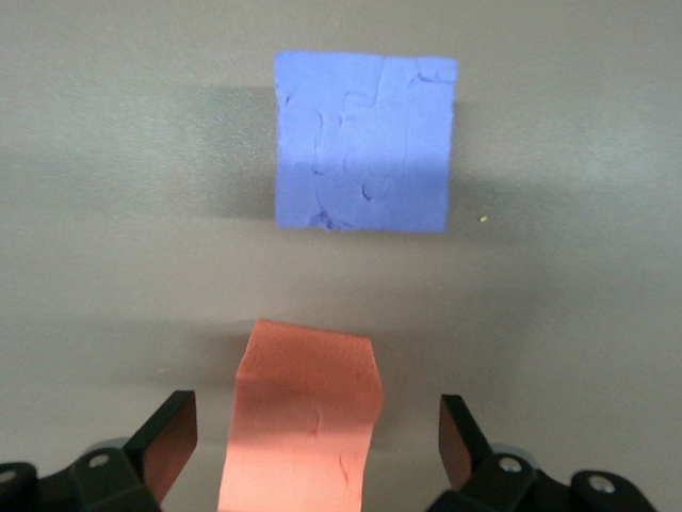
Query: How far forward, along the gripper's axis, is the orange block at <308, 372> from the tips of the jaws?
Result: The orange block at <308, 372> is 1 centimeter ahead.
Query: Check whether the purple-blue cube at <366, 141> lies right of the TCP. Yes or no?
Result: Yes
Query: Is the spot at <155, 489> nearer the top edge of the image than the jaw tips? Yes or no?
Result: No.
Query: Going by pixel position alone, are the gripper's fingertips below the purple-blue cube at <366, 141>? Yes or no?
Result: Yes.
